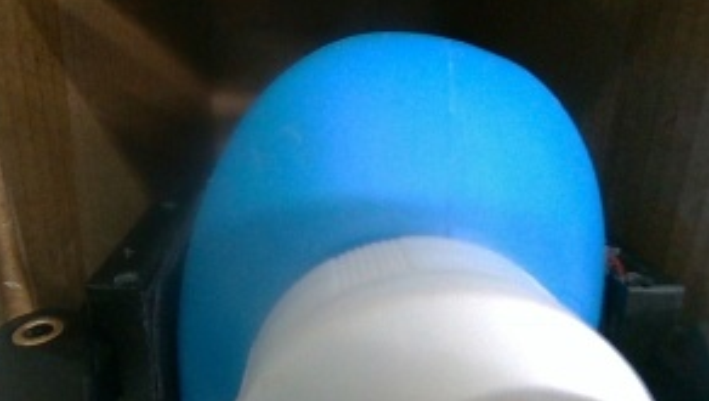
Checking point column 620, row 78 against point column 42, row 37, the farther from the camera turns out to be point column 620, row 78.
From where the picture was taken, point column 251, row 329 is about 7 centimeters away.
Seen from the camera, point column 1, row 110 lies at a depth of 6 centimeters.
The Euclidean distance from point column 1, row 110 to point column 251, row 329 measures 4 centimeters.
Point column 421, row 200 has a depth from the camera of 7 centimeters.
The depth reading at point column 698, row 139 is 8 centimeters.
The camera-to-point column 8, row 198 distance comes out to 6 centimeters.
